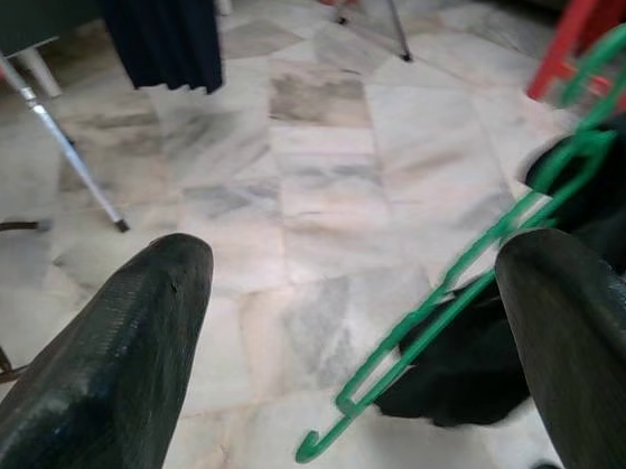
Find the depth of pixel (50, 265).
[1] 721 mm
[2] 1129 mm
[2] 1129 mm
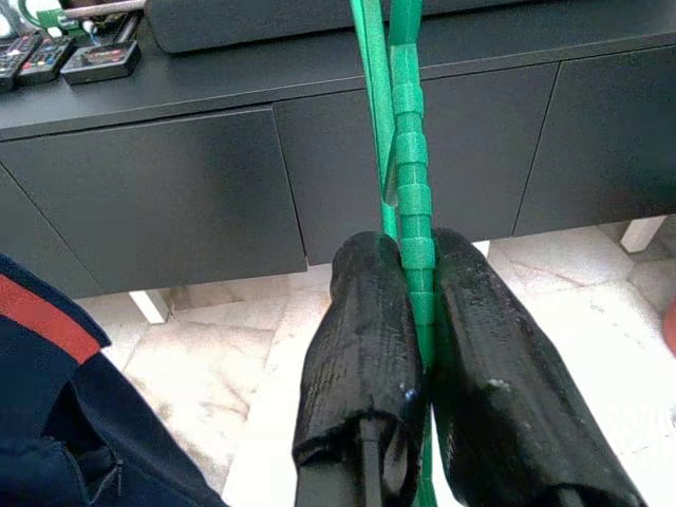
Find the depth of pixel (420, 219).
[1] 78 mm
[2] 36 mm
[1] 78 mm
